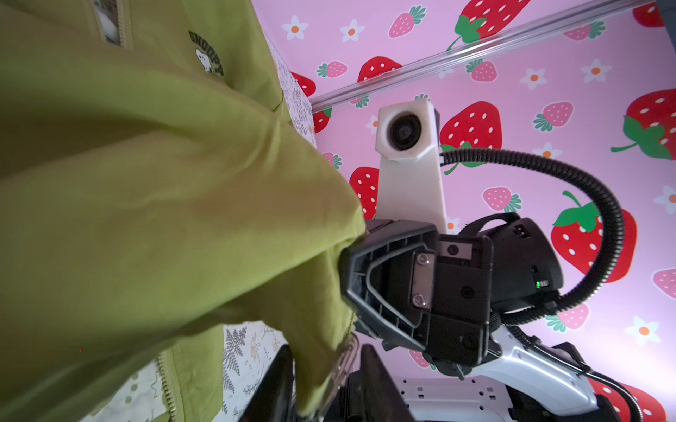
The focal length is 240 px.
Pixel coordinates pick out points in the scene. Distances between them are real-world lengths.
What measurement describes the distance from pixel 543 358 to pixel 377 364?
310 mm

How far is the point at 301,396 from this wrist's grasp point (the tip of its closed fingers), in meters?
0.016

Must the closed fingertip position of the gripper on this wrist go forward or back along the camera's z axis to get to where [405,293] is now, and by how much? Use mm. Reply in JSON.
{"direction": "forward", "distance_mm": 23}

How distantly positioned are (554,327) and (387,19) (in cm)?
83.2

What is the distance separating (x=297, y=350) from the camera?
85 millimetres

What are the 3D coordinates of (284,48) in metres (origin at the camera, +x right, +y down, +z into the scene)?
(-0.115, -0.420, 0.613)

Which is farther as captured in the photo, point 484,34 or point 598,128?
point 484,34

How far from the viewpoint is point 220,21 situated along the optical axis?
29.8cm

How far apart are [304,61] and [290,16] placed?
4.90 inches

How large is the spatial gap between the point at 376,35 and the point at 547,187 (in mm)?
582

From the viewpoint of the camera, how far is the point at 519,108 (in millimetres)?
650

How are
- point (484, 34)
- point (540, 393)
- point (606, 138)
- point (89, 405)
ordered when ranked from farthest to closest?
1. point (484, 34)
2. point (606, 138)
3. point (540, 393)
4. point (89, 405)

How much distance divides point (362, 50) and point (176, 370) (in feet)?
2.482

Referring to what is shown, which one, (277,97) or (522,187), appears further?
(522,187)

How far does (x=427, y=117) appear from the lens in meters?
0.117

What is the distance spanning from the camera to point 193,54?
28.1 cm

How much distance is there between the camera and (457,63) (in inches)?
27.78

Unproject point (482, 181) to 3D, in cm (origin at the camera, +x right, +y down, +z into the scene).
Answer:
(43.6, -10.5, 66.5)

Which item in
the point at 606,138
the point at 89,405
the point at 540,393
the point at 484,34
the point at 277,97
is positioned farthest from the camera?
the point at 484,34

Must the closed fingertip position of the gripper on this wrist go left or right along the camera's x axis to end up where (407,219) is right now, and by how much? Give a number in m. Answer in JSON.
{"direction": "right", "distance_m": 0.045}

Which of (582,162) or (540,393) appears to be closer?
(540,393)

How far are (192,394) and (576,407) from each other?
0.414 metres

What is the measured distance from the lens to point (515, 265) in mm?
175

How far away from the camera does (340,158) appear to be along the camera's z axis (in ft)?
2.640

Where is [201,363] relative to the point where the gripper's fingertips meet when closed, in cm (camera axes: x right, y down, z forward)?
(-11.2, 6.7, 11.7)

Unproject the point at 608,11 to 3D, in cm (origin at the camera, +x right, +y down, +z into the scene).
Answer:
(70.5, -49.6, 59.9)

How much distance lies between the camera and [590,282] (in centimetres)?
15.1
